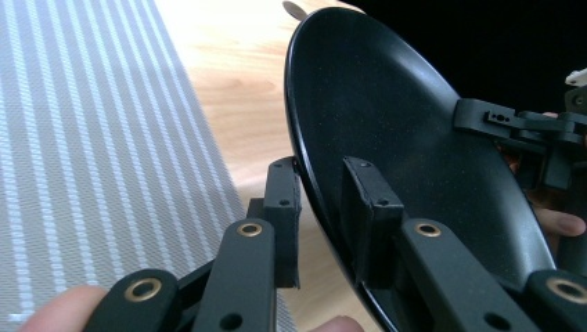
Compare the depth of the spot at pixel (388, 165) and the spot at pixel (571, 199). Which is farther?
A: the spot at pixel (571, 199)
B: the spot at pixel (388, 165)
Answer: A
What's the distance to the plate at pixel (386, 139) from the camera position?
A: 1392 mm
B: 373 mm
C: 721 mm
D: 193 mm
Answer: D
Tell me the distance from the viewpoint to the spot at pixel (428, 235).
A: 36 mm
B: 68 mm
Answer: B
